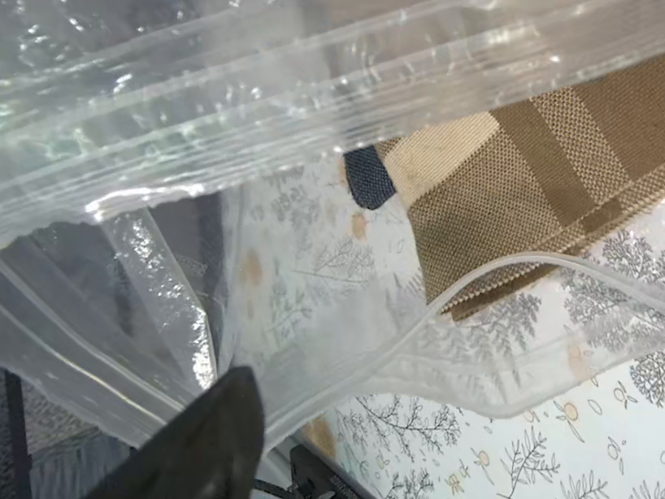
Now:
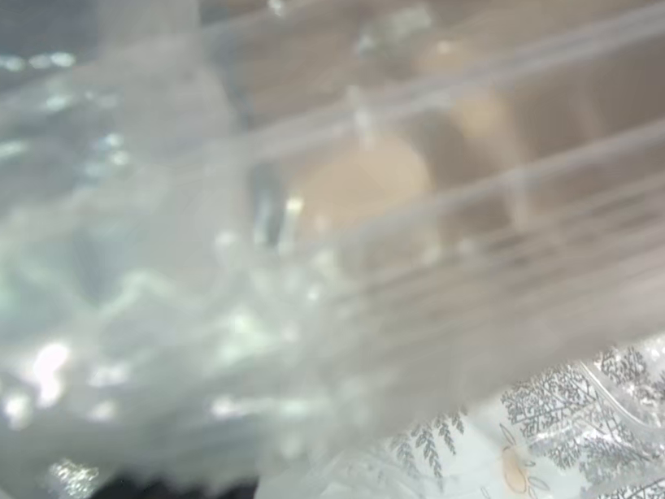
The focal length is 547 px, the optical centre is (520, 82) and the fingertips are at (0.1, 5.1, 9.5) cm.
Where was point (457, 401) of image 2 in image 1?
[529, 313]
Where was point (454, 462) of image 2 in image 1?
[527, 360]
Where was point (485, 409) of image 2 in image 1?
[552, 315]
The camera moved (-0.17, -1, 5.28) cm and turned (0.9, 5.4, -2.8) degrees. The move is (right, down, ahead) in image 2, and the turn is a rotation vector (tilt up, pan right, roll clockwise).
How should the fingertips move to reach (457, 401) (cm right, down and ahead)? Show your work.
Match in image 1: (529, 313)
Lens distortion: small
Corrected for the turn = (529, 313) rotated by (-0.9, -5.4, 2.8) degrees = (466, 323)
Parallax in y = 323 - 401 = -78 px
Pixels from centre = 323 - 82 = 241 px
Depth = (focal length * move down - pixels from centre * move ahead) / parallax = (547 * (-1) - 241 * 5.28) / (-78) = (-547 - 1272.48) / (-78) = -1819.48 / (-78) = 23.3 cm
Right of the camera: about -2.7 cm
Down from the camera: about 12.7 cm
From the fingertips = (right, down, depth) - fingertips = (-2.7, 12.7, 23.3) - (0.1, 5.1, 9.5) = (-2.8, 7.6, 13.8) cm
If I closed now, would that point be between the fingertips? no
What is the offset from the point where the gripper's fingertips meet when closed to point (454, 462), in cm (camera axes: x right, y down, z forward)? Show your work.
Match in image 1: (527, 360)
Lens distortion: small
Corrected for the turn = (527, 360) rotated by (-0.9, -5.4, 2.8) degrees = (461, 371)
Parallax in y = 371 - 462 = -91 px
Pixels from centre = 371 - 82 = 289 px
Depth = (focal length * move down - pixels from centre * move ahead) / parallax = (547 * (-1) - 289 * 5.28) / (-91) = (-547 - 1525.92) / (-91) = -2072.92 / (-91) = 22.8 cm
Right of the camera: about -2.8 cm
Down from the camera: about 14.8 cm
From the fingertips = (right, down, depth) - fingertips = (-2.8, 14.8, 22.8) - (0.1, 5.1, 9.5) = (-2.9, 9.7, 13.3) cm
If I closed now, would that point be between the fingertips? no
